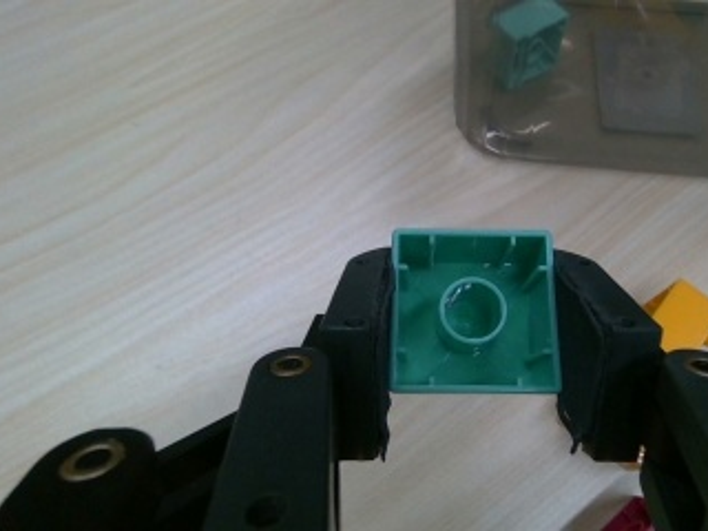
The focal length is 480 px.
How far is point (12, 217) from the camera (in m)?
0.22
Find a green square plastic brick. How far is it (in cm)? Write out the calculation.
Position in the image: (474, 319)
Opposite edges: (474, 231), (474, 390)
Apparent size = 390 - 231 = 159 px
Actual size: about 3.2 cm
Distance from the camera = focal length * actual size / apparent size = 480 * 3.2 / 159 = 9.7 cm
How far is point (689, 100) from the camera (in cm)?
24.9
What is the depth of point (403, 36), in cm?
26.8
